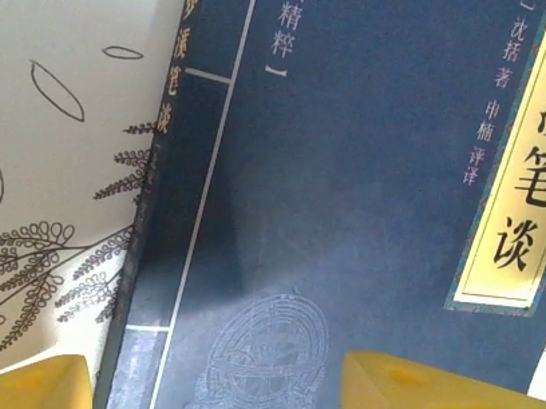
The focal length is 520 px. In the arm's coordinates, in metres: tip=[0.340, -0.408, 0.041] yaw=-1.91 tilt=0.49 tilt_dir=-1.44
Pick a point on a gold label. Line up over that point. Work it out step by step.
Gold label: pixel (538, 146)
Spot straight below the gripper: (187, 341)
Error right in the picture ≈ 0.096 m
Error up in the picture ≈ 0.033 m
Picture right, in the arm's axes = (cos(yaw), sin(yaw)) = (cos(-1.91), sin(-1.91)) = (-0.333, -0.943)
Picture up, in the arm's axes = (-sin(yaw), cos(yaw)) = (0.943, -0.333)
Move = error right * picture right + error up * picture up = 0.096 * (-0.333, -0.943) + 0.033 * (0.943, -0.333) = (-0.001, -0.102) m
Goal = tip + move = (0.340, -0.408) + (-0.001, -0.102) = (0.339, -0.510) m
Length of the move = sqrt((-0.001)^2 + (-0.102)^2) = 0.102 m
Already lined up (within 0.02 m)? 0.102 >= 0.02, so no
